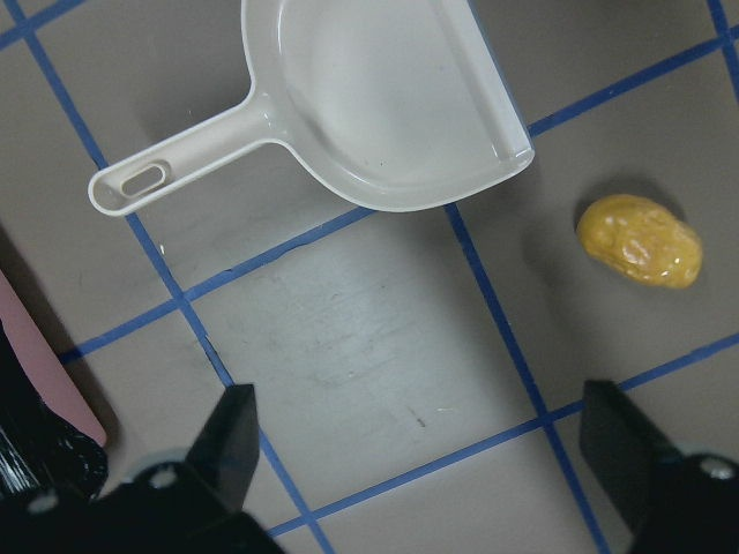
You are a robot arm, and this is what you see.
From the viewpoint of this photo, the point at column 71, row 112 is 424 millimeters away.
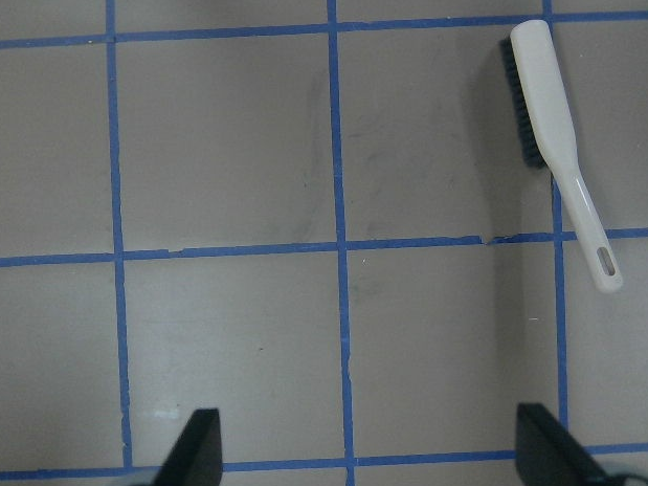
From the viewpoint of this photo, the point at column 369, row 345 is 531 millimeters away.
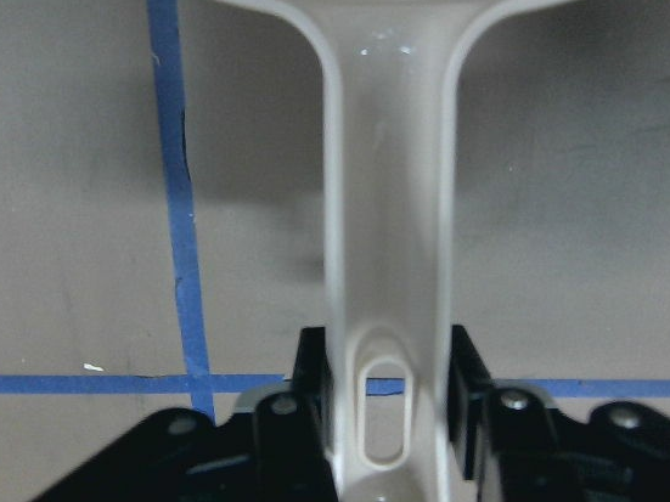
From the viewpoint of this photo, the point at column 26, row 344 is 240 millimeters away.
